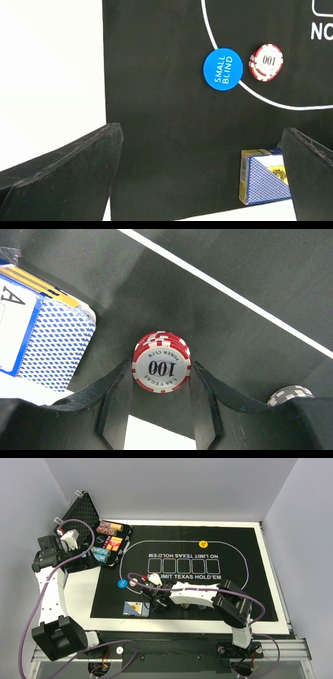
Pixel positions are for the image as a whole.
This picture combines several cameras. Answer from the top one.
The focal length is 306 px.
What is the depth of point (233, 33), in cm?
36.4
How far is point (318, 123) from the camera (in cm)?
42.7
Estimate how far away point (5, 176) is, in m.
0.083
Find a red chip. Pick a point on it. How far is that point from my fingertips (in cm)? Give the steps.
Where the fingertips would meet: pixel (200, 133), depth ≈ 14.9 cm
Red chip: pixel (266, 62), depth ≈ 37.4 cm
Forward = object depth - fingertip depth = 37.4 - 14.9 = 22.5 cm
Right of the fingertips ≈ 7.4 cm
Down from the fingertips ≈ -6.2 cm
Total distance = sqrt(forward^2 + right^2 + down^2) = sqrt(22.5^2 + 7.4^2 + (-6.2)^2) = 24.5 cm
